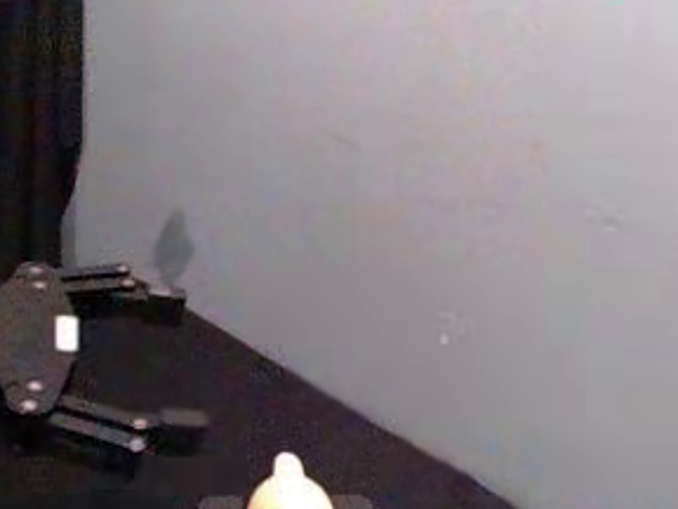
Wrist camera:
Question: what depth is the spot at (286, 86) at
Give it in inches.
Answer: around 27.6 in

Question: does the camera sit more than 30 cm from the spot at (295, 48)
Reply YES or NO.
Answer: YES

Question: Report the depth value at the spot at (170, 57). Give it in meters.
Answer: around 0.823 m

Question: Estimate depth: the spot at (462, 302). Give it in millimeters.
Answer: around 587 mm

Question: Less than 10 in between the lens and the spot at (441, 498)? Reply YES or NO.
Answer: NO

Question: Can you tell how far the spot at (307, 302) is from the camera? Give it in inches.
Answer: around 27.7 in

